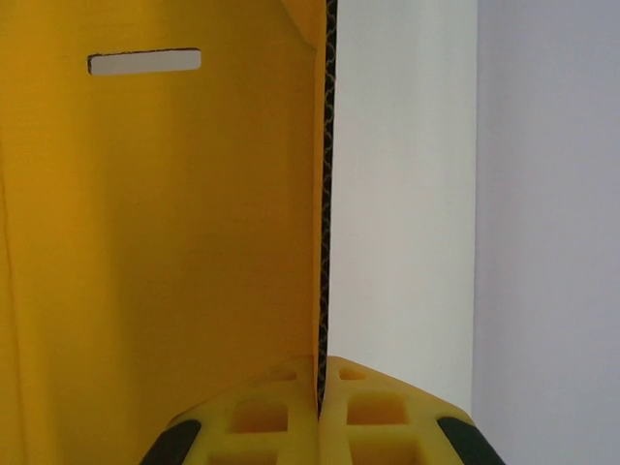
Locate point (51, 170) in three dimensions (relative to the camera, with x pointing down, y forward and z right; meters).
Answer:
(-0.019, 0.116, -0.080)

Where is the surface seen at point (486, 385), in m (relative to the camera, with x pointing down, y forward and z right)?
(0.193, 0.471, 0.219)

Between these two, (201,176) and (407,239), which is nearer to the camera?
(201,176)

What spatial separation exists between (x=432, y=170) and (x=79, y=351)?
311 mm

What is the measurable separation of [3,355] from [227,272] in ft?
0.240

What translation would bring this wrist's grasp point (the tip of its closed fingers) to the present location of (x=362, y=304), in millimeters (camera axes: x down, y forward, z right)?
(19, 188, 37)

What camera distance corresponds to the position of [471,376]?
48.9cm

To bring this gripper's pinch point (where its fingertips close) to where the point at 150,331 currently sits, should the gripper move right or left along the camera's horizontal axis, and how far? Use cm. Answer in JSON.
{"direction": "left", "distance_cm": 5.4}

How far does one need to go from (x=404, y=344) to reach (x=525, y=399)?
0.224 meters

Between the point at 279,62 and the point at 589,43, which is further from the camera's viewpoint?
the point at 589,43

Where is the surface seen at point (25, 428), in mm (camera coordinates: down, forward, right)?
(64, 122, -93)

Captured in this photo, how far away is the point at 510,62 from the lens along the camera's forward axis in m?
0.403

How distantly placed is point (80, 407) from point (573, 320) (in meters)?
0.448

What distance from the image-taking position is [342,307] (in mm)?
261

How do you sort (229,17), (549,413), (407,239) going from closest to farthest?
(229,17)
(407,239)
(549,413)

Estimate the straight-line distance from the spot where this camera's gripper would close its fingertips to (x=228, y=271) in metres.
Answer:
0.047

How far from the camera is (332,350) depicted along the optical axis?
0.258 m

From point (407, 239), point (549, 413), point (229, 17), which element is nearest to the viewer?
point (229, 17)

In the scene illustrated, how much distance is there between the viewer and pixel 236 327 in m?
0.125

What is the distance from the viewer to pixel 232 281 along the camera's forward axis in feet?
0.404

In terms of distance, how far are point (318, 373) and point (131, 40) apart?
113mm

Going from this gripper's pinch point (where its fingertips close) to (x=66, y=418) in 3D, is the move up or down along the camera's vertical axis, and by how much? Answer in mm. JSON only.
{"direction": "down", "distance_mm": 27}

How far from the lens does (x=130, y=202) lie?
121 millimetres

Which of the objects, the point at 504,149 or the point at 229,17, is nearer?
the point at 229,17

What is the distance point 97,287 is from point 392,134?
0.235 metres

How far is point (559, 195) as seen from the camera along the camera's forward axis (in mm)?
388

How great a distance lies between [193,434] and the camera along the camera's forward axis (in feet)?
0.198
